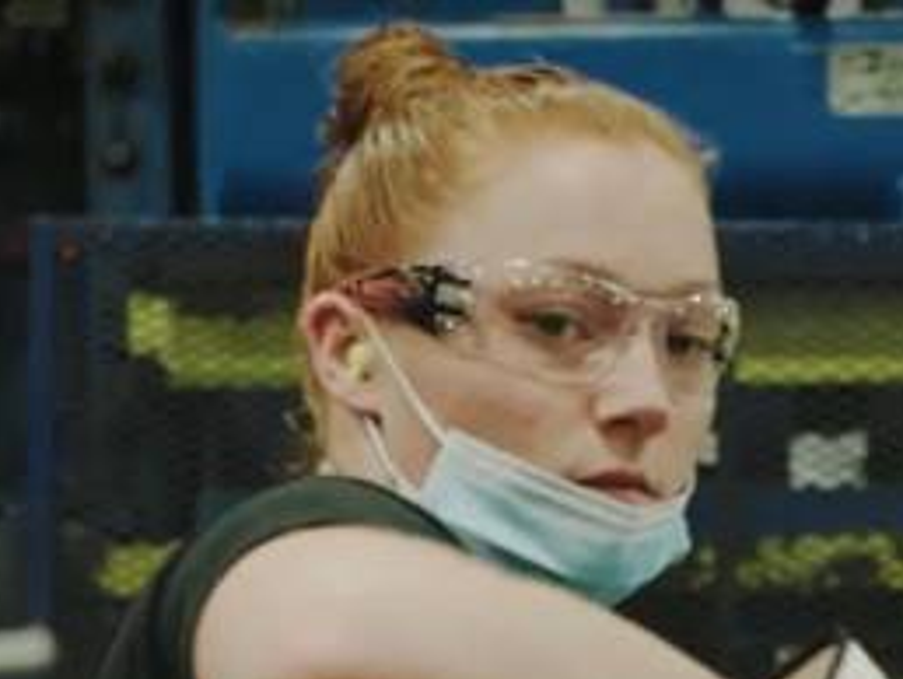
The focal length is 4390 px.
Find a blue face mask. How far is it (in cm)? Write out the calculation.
Location: (537, 512)
Edge pixels: (365, 428), (666, 568)
Span in pixels = sqrt((666 - 365)^2 + (568 - 428)^2) = 332 px
Physical span: about 15.1 cm
Depth = focal length * physical span / span in pixels = 4390 * 15.1 / 332 = 199.7 cm
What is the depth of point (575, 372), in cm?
197.6
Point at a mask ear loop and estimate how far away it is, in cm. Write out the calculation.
Location: (411, 404)
Edge pixels: (369, 313), (407, 495)
Span in pixels = sqrt((407 - 369)^2 + (495 - 313)^2) = 186 px
Physical span: about 8.6 cm
Depth = focal length * physical span / span in pixels = 4390 * 8.6 / 186 = 203.0 cm
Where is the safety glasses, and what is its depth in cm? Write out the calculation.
Location: (558, 320)
Edge pixels: (344, 285), (733, 348)
Span in pixels = sqrt((733 - 344)^2 + (348 - 285)^2) = 394 px
Physical span: about 17.5 cm
Depth = focal length * physical span / span in pixels = 4390 * 17.5 / 394 = 195.0 cm
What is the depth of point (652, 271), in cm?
194.7
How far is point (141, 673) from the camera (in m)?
1.832
